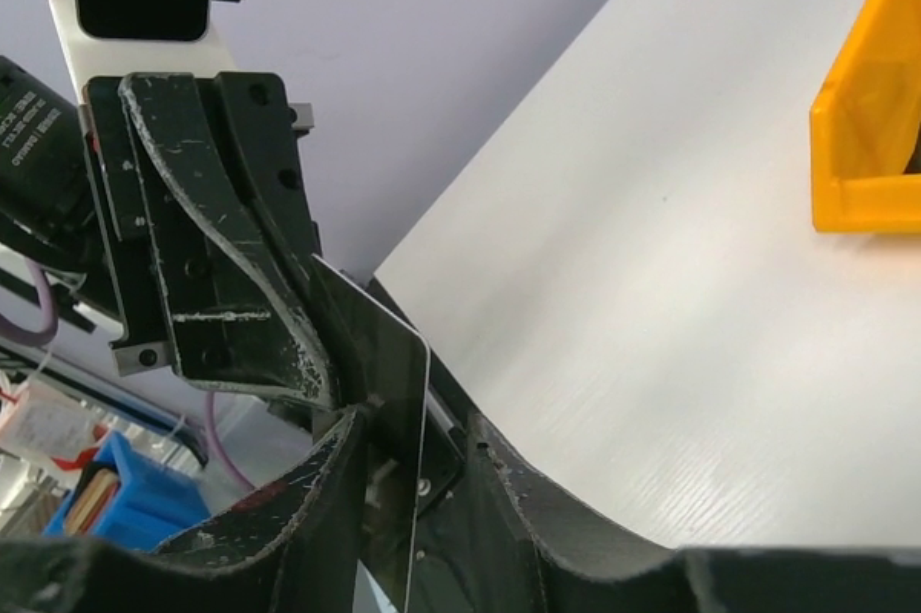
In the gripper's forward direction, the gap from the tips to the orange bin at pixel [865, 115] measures 22.4cm.
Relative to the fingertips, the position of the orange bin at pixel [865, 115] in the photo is higher.
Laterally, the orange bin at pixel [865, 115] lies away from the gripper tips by 24.2cm right.
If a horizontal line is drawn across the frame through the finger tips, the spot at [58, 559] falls below it.
